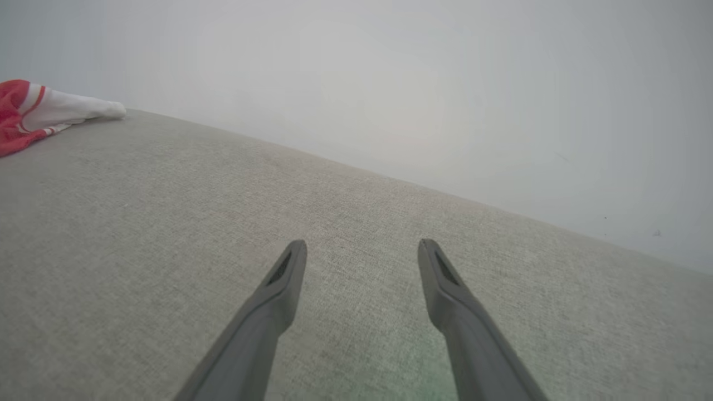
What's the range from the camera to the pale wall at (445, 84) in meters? 0.361 m.
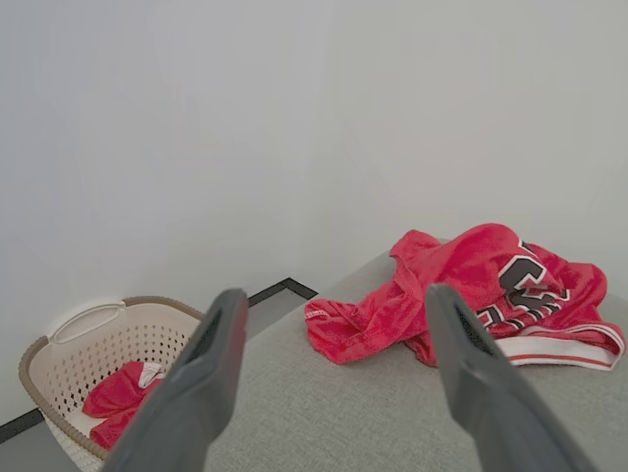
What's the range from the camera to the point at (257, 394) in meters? 0.333 m.
